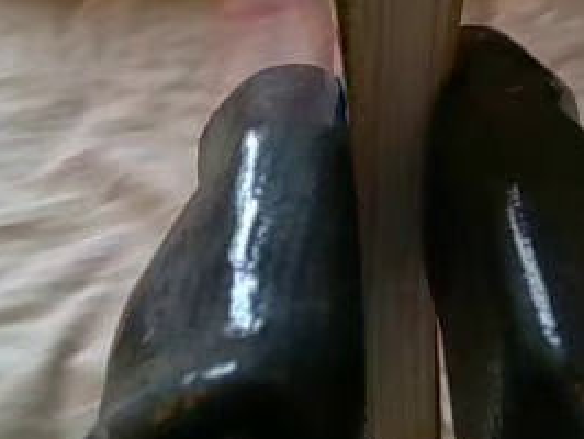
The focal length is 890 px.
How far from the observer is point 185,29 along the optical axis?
62.7 cm

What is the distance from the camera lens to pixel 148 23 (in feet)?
2.096

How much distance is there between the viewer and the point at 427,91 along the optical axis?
84mm

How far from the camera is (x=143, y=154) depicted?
22.04 inches

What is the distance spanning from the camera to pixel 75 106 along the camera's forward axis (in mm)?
598

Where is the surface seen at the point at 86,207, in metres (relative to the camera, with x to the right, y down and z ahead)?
(-0.124, -0.009, 0.541)

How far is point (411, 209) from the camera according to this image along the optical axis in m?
0.089

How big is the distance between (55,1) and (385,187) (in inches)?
25.12

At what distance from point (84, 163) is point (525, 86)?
50.9 centimetres

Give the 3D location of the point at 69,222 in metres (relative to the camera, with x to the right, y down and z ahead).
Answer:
(-0.133, 0.001, 0.537)

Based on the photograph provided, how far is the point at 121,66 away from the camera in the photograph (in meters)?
0.615

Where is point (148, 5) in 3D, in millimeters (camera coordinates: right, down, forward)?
(-110, -161, 651)

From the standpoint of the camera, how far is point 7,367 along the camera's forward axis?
480mm

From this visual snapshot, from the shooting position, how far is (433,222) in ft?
0.271
